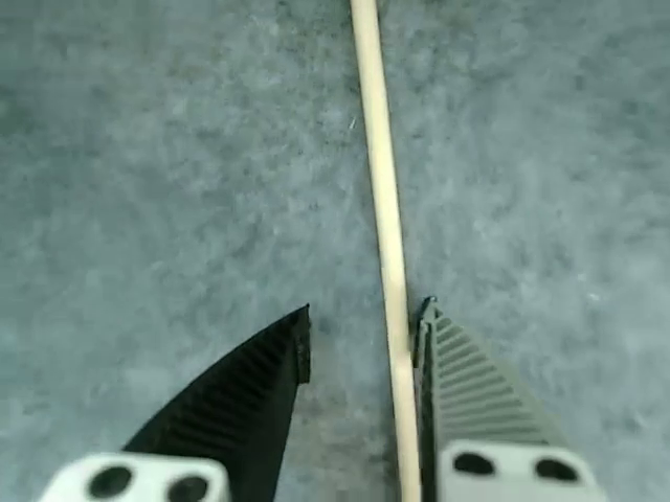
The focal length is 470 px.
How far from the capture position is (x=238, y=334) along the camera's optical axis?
0.428 ft

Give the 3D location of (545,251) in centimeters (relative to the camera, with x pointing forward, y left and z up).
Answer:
(11.5, -5.1, 0.0)

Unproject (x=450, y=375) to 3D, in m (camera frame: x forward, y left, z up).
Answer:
(0.096, -0.023, -0.025)

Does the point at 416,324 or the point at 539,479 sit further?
the point at 416,324

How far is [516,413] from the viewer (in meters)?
0.084

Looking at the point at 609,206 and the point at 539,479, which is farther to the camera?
the point at 609,206

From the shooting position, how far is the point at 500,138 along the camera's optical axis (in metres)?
0.109

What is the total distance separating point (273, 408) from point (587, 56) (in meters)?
0.101

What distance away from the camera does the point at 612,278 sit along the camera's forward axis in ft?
0.377

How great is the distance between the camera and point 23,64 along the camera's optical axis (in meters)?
0.117

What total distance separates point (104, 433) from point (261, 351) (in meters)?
0.073

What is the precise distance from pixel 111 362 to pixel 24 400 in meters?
0.034

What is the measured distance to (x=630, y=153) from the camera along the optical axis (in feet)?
0.351

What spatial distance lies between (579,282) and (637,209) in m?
0.021

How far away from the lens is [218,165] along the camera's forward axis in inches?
4.65

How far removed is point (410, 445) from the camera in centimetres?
13.2

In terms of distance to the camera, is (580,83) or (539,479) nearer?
(539,479)
